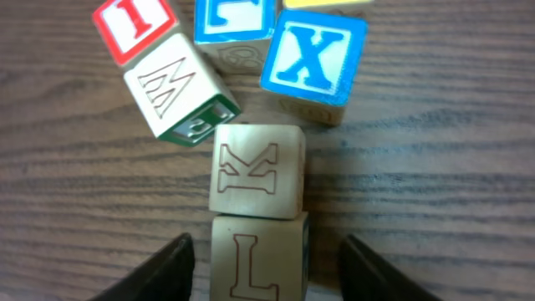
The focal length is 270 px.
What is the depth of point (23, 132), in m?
0.151
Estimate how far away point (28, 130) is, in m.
0.150
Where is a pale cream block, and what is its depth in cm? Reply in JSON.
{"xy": [259, 245], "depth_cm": 8.6}
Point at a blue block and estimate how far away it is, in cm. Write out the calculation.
Position in the image: (314, 53)
Opposite edges: (271, 45), (357, 65)
Apparent size = √((357 − 271)² + (65 − 45)²) = 88 px
Physical size ≈ 2.9 cm
Depth = focal length × physical size ÷ apparent size = 270 × 2.9 ÷ 88 = 8.9 cm
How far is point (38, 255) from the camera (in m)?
0.140
